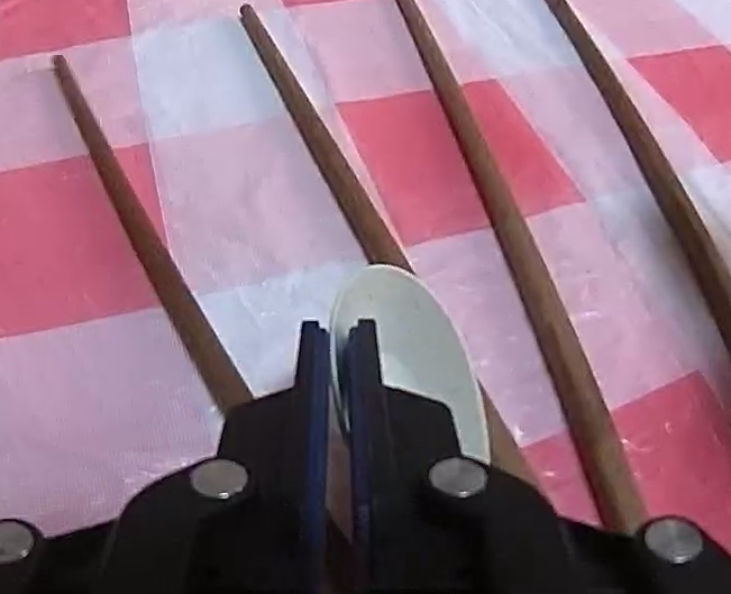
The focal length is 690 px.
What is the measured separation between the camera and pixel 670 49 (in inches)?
9.44

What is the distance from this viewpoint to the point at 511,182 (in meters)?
0.191

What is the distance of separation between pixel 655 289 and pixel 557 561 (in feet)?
0.388

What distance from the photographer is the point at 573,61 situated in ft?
0.750

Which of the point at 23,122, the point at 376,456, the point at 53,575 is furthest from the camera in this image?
the point at 23,122

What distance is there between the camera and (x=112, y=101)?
0.200 m

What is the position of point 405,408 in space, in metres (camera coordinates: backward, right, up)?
(-0.105, 0.006, -0.017)

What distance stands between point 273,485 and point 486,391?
75 mm

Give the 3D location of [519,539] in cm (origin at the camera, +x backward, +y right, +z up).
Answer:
(-7.5, 1.7, -2.8)

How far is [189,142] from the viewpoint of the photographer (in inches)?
7.56

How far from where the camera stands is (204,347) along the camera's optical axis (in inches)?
6.05

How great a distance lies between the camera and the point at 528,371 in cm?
15.6

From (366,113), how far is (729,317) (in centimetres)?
12.0

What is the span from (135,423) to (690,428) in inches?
4.89

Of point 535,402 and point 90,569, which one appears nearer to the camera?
point 90,569

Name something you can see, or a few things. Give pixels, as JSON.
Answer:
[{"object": "white ceramic spoon", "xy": [417, 367]}]

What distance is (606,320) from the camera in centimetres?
16.5

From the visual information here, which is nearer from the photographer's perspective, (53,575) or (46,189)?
(53,575)
